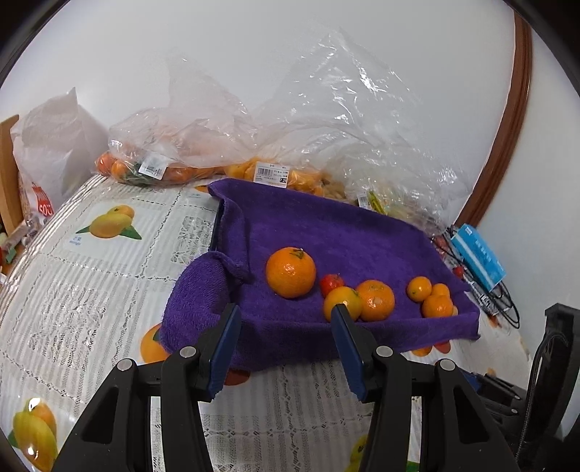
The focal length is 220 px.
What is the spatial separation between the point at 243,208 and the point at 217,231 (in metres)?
0.078

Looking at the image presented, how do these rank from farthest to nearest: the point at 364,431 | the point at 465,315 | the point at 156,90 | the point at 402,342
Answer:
the point at 156,90
the point at 465,315
the point at 402,342
the point at 364,431

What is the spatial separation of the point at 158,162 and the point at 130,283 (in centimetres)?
17.4

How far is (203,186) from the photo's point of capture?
1.000 ft

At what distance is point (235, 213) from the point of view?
22.9 cm

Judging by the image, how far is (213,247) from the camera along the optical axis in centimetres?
18.0

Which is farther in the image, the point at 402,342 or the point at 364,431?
the point at 402,342

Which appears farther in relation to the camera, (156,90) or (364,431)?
(156,90)

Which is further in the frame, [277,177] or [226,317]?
[277,177]

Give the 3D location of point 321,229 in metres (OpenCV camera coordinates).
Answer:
(0.049, -0.032, 0.305)

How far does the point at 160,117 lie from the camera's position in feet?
0.695

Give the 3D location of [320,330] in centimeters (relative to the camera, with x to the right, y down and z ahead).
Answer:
(2.3, 5.2, 14.1)

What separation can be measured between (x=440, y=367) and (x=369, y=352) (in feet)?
0.099

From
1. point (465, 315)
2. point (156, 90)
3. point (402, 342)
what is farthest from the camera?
point (156, 90)

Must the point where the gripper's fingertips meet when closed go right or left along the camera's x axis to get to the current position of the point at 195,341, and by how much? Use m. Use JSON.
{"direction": "left", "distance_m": 0.058}

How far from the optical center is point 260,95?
35.0 cm

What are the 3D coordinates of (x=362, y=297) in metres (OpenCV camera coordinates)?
(0.068, 0.040, 0.190)

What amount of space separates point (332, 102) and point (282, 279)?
0.582 ft

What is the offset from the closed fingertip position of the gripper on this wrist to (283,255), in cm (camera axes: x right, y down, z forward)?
(-0.2, -3.2, 5.3)

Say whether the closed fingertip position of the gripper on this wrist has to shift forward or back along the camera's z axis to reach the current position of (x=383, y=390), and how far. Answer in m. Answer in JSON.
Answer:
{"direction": "back", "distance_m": 0.075}

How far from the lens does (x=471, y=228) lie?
1.240ft

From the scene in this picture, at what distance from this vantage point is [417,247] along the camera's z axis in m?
0.334

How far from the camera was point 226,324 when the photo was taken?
0.093 meters

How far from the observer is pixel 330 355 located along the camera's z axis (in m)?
0.157

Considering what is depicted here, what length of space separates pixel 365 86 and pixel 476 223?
2.199 feet

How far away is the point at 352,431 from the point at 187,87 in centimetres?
36.8

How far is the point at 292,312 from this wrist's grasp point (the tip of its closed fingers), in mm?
58
